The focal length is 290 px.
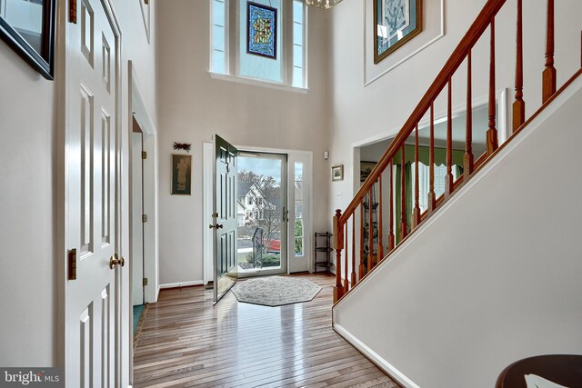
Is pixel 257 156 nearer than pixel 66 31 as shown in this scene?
No

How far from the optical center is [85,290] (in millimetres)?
1049

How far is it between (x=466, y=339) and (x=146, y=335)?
249 centimetres

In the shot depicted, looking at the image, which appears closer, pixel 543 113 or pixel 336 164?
pixel 543 113

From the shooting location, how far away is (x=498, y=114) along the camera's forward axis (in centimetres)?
238

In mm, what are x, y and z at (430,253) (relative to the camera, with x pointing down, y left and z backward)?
(351, -817, -1709)

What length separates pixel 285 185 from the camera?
4.78 m

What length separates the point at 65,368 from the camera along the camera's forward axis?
865mm

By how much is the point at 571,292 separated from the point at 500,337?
1.26 ft

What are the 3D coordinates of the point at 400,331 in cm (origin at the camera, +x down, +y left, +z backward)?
(90, -72, -192)

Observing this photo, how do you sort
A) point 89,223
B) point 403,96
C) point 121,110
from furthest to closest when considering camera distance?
point 403,96, point 121,110, point 89,223

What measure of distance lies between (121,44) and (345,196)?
11.3 ft

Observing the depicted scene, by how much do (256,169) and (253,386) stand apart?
3.23m

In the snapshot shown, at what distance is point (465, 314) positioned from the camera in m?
1.50

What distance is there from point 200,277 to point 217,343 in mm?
1736

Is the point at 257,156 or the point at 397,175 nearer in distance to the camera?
the point at 257,156

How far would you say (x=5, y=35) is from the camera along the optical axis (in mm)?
524

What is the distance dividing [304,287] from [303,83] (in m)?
3.24

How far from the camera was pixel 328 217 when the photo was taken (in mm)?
4891

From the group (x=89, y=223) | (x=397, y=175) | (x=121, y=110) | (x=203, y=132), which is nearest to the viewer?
(x=89, y=223)

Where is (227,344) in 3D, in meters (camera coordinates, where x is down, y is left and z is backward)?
(1.26, 0.53, -2.44)

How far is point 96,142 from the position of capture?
120 cm

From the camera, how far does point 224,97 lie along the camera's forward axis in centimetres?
430
